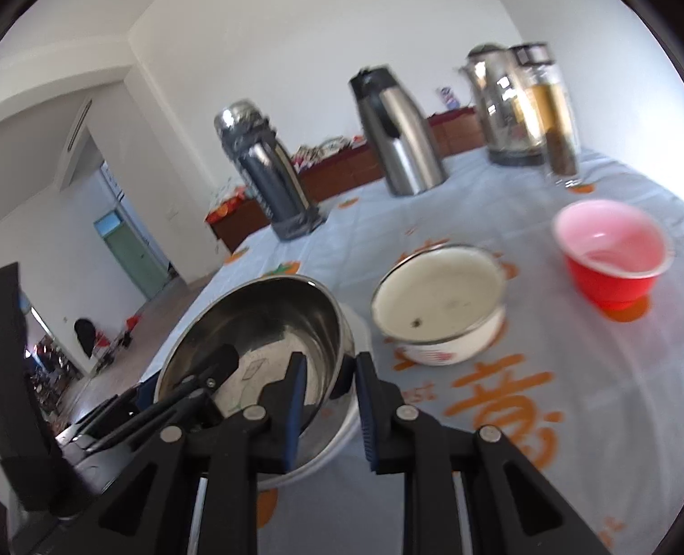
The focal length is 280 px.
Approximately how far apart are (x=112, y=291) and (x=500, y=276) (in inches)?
232.77

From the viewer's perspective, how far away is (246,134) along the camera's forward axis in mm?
478

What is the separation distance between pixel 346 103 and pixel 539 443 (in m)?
2.657

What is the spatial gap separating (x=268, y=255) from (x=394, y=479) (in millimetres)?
535

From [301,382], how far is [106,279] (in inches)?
231.84

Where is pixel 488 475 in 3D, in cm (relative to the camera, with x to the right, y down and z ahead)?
(3.8, 4.9, 4.9)

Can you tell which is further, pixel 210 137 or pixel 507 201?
pixel 210 137

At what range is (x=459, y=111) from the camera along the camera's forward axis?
1.808 m

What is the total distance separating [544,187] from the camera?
0.321 meters

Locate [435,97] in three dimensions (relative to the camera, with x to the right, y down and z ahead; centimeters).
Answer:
(84.1, -159.5, 197.1)

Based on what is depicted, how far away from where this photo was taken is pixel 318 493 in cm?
14.4

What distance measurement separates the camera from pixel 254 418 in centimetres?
7.2

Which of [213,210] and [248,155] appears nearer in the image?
[248,155]

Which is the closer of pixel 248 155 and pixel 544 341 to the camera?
pixel 544 341

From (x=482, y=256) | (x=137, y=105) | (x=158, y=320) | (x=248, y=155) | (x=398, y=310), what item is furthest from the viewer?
(x=158, y=320)

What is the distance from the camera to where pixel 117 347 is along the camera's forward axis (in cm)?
357.5

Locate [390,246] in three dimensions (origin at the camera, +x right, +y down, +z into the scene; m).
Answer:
(0.068, -0.043, 0.379)

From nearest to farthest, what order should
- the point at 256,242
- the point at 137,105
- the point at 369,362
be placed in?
the point at 369,362 < the point at 256,242 < the point at 137,105

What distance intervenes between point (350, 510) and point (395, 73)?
2.685m

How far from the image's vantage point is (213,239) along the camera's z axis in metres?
3.317

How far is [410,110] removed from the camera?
430mm

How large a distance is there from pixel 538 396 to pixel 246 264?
24.53 inches

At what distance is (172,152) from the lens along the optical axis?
2654 mm
